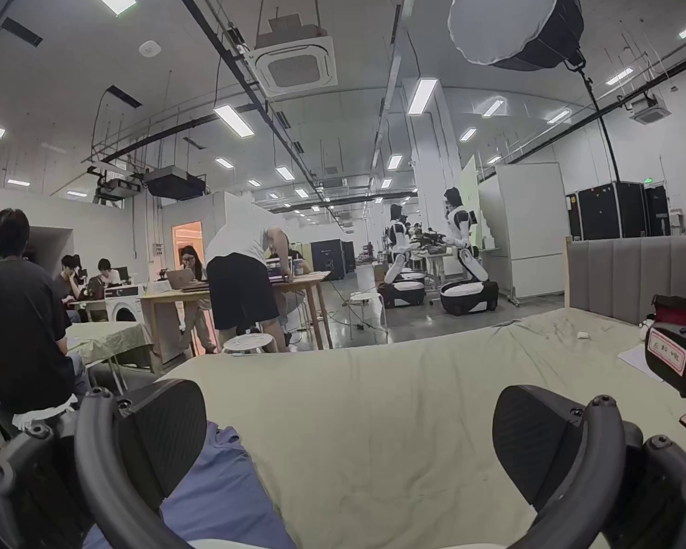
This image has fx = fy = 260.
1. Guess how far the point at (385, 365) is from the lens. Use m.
0.93 m
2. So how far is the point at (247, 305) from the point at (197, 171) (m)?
7.44 m
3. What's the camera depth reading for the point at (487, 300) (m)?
2.83 m
